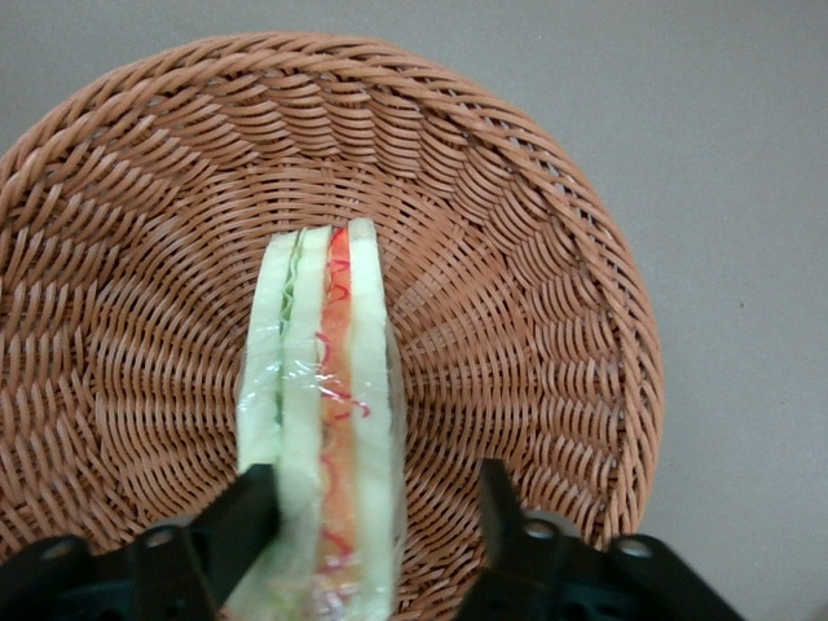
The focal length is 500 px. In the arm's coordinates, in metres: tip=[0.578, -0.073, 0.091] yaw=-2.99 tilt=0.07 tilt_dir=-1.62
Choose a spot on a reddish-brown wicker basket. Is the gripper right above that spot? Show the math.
Reddish-brown wicker basket: at (118, 258)
Spot straight below the gripper: (380, 477)
Offset right in the picture ≈ -0.124 m
Offset up in the picture ≈ 0.075 m
Picture right, in the arm's axes = (cos(yaw), sin(yaw)) = (cos(-2.99), sin(-2.99)) = (-0.989, -0.151)
Picture up, in the arm's axes = (-sin(yaw), cos(yaw)) = (0.151, -0.989)
Move = offset right · picture right + offset up · picture up = -0.124 · (-0.989, -0.151) + 0.075 · (0.151, -0.989) = (0.134, -0.055) m
Goal = tip + move = (0.578, -0.073) + (0.134, -0.055) = (0.712, -0.128) m
Length of the move = √(0.134² + (-0.055)²) = 0.145 m
Lined up (within 0.02 m)? 0.145 ≥ 0.02, so no
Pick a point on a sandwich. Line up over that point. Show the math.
Sandwich: at (325, 428)
Spot straight below the gripper: (380, 477)
Offset right in the picture ≈ -0.018 m
Offset up in the picture ≈ 0.018 m
Picture right, in the arm's axes = (cos(yaw), sin(yaw)) = (cos(-2.99), sin(-2.99)) = (-0.989, -0.151)
Picture up, in the arm's axes = (-sin(yaw), cos(yaw)) = (0.151, -0.989)
Move = offset right · picture right + offset up · picture up = -0.018 · (-0.989, -0.151) + 0.018 · (0.151, -0.989) = (0.021, -0.015) m
Goal = tip + move = (0.578, -0.073) + (0.021, -0.015) = (0.599, -0.088) m
Length of the move = √(0.021² + (-0.015)²) = 0.026 m
Lined up to begin with (within 0.02 m)? 0.026 ≥ 0.02, so no
